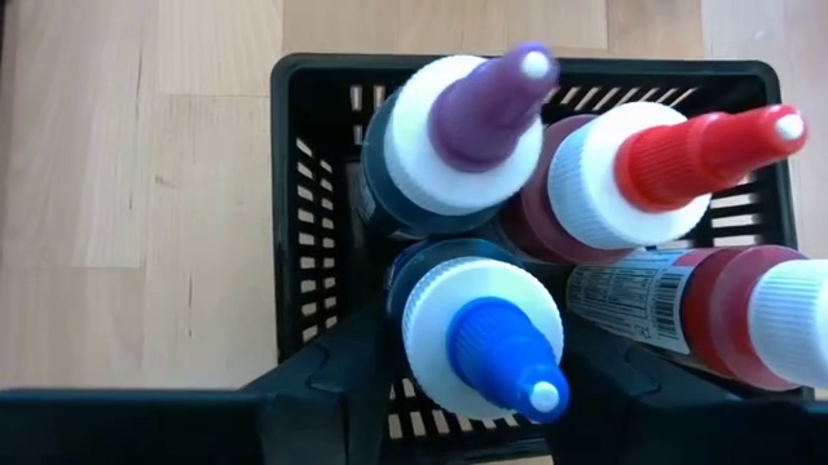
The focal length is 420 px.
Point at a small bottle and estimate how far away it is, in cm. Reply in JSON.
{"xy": [726, 305], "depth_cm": 9.7}
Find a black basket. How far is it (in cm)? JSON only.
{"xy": [329, 88], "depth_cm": 11.6}
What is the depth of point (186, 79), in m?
0.159
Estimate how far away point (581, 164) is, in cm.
7.4
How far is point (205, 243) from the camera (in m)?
0.156
